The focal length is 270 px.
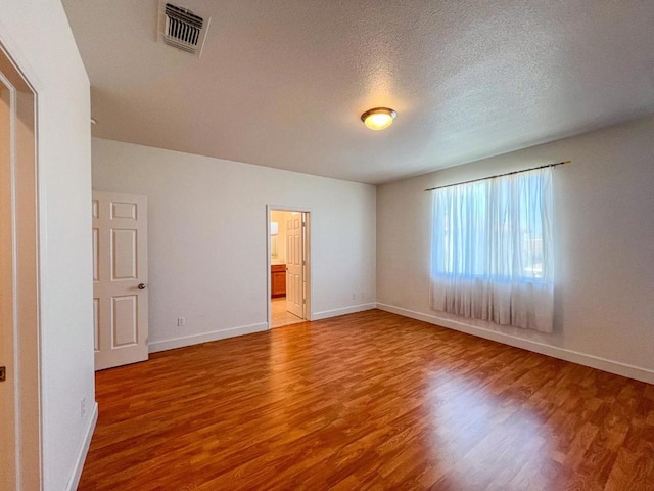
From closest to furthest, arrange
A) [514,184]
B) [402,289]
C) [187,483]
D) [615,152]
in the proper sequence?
[187,483] < [615,152] < [514,184] < [402,289]

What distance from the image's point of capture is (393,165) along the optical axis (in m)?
4.33

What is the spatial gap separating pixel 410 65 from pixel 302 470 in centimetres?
276

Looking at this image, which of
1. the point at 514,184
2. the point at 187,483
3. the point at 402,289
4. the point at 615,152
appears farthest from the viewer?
the point at 402,289

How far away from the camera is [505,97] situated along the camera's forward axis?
234cm

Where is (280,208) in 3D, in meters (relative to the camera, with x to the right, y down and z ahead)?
(-0.79, -0.63, 4.61)

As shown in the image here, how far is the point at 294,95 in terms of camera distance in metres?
2.30

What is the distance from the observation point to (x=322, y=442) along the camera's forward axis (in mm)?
1918

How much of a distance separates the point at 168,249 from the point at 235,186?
1.29 metres

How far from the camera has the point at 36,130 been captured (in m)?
1.12

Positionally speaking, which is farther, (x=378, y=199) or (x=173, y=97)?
(x=378, y=199)

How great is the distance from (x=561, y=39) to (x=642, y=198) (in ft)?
7.21

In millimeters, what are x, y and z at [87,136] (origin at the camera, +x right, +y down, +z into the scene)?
(-1736, -788, 1974)

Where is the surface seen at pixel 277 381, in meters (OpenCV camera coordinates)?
(-0.51, 1.39, 2.80)

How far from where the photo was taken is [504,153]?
378cm

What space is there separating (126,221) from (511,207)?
190 inches

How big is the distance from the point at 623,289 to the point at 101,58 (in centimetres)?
506

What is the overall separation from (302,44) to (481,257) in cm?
366

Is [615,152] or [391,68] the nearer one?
[391,68]

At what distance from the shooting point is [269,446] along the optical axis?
74.0 inches

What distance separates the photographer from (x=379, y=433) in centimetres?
201

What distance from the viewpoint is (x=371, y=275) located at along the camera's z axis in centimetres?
582

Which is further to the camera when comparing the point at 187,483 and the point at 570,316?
the point at 570,316
